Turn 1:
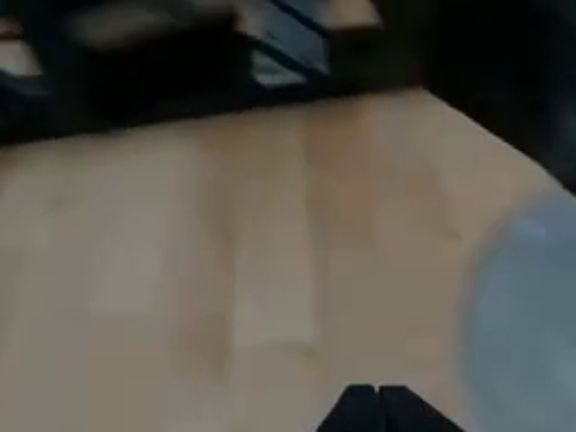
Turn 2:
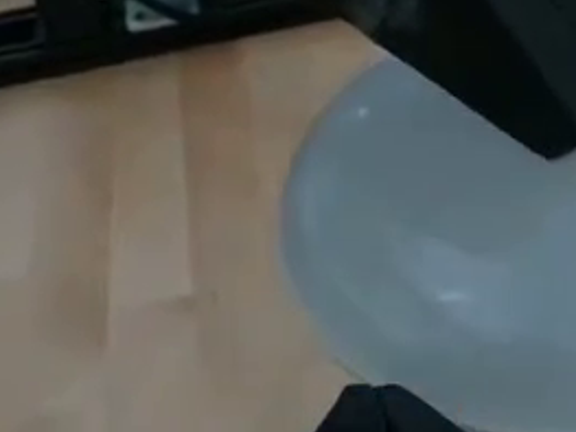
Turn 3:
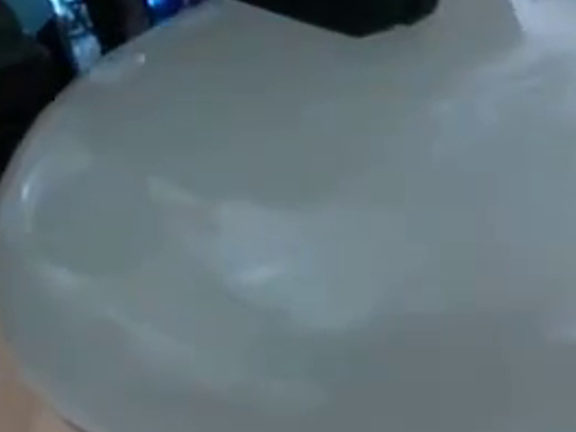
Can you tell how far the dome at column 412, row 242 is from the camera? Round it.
6 cm
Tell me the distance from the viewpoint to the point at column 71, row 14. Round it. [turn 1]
12 cm
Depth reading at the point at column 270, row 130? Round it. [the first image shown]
51 cm
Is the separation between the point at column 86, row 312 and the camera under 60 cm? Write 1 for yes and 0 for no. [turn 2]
1
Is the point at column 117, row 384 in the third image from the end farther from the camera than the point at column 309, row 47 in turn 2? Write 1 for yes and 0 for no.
0
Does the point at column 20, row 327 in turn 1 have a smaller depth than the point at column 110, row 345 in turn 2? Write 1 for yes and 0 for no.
0
